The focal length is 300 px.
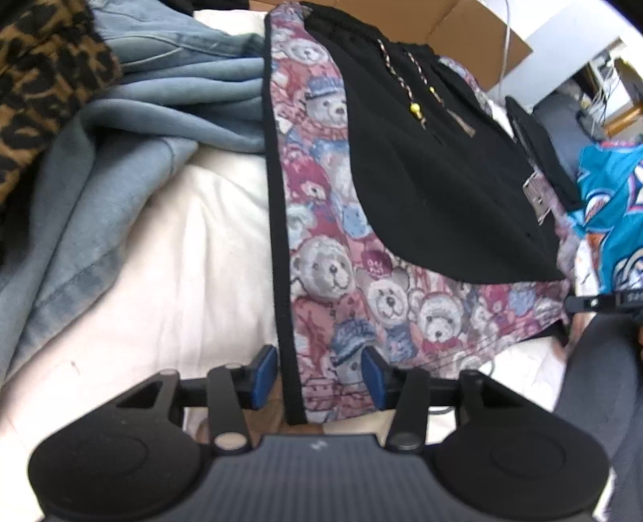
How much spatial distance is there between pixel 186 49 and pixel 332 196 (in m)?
0.150

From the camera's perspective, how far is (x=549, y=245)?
37.6 cm

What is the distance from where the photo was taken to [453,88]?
0.392m

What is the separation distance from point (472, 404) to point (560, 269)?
0.466 m

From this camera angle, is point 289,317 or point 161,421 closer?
point 161,421

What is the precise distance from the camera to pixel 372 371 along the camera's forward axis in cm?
11.4

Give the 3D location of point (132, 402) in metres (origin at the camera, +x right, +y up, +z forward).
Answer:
(-0.057, -0.036, 0.072)

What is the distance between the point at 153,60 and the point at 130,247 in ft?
0.416

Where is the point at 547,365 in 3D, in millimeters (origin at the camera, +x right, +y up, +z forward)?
(277, -99, 272)

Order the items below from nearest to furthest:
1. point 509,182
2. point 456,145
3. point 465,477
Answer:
point 465,477, point 456,145, point 509,182

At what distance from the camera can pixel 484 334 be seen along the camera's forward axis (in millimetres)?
225

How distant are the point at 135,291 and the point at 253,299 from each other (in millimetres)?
63

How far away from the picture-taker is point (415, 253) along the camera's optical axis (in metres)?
0.209

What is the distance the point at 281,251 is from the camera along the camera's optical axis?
0.504 ft

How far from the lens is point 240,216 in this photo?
0.552ft

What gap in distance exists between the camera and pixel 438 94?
1.153 feet

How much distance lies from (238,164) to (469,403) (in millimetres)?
184

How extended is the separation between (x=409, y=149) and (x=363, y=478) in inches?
9.18

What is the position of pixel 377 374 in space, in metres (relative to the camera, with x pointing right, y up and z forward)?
(0.022, -0.034, 0.107)

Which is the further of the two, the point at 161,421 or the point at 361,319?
the point at 361,319

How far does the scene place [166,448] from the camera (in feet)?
0.168

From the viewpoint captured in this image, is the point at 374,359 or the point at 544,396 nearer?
the point at 374,359

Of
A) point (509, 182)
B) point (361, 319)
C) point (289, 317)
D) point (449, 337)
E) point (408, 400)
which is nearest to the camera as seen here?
point (408, 400)
